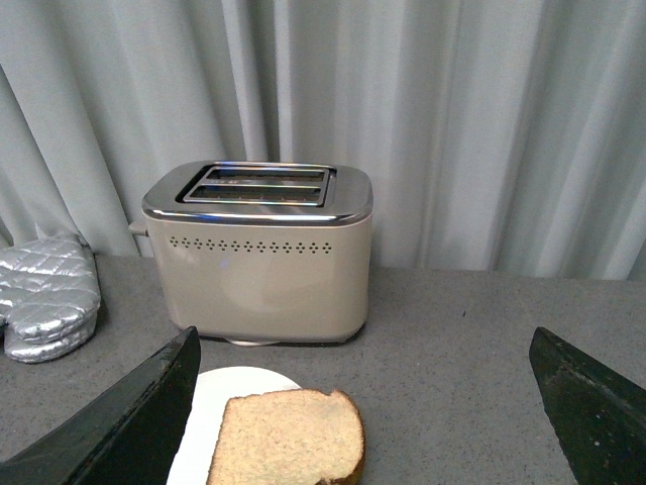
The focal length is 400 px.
(1) How do the plate at pixel (218, 384) and the bread slice at pixel (299, 437) compare, which is closer to the camera?
Solution: the bread slice
(2) Could you tell me the width of the toaster at pixel (260, 245)? Give it in millimeters.
Solution: about 236 mm
